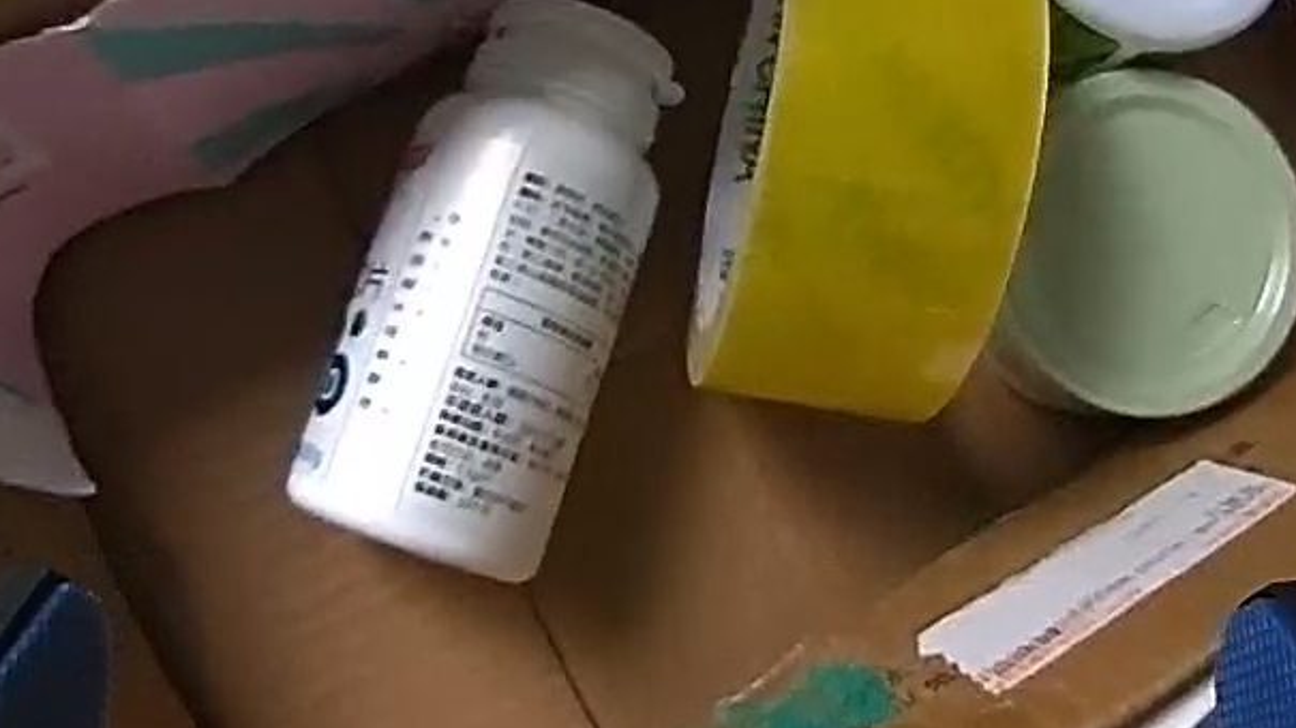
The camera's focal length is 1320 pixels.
After img = np.flipud(img), which side of the pale green lid at (1162,266) is the white bottle at (483,315) on, left or right? -> Left
If the pale green lid at (1162,266) were moved halfway toward the white bottle at (483,315), would it then be right of the white bottle at (483,315) in the camera's view? -> Yes
